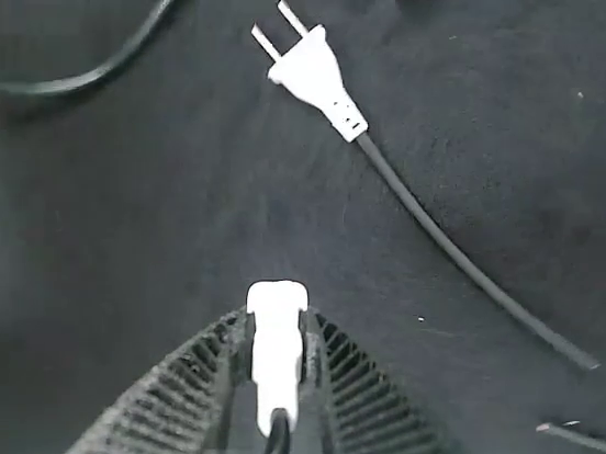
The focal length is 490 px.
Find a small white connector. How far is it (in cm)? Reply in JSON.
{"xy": [277, 378], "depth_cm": 11.7}
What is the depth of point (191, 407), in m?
0.096
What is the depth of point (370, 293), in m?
0.211
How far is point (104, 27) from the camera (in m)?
0.194
